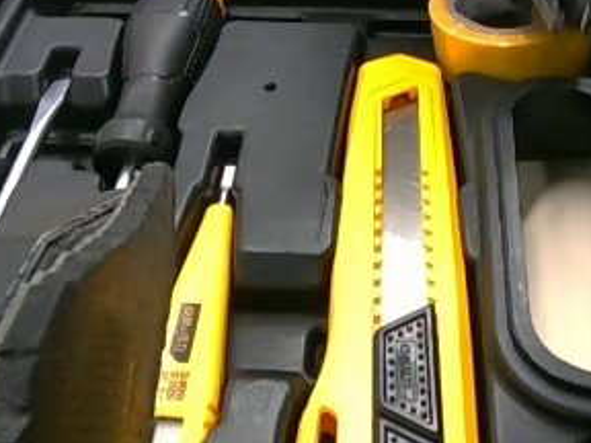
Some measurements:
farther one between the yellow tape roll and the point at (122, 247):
yellow tape roll
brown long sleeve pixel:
brown long sleeve not found
